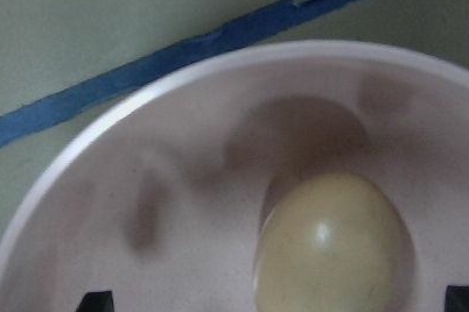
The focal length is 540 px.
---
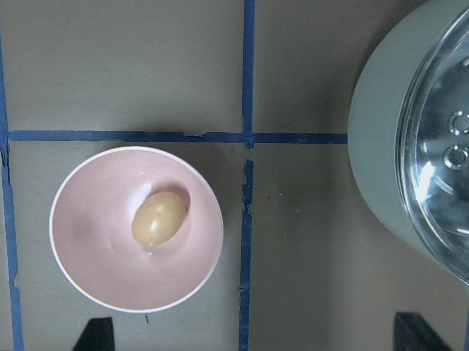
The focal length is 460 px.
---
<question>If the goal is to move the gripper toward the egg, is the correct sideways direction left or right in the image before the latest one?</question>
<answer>Right.</answer>
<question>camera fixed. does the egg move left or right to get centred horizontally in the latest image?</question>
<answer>Right.</answer>
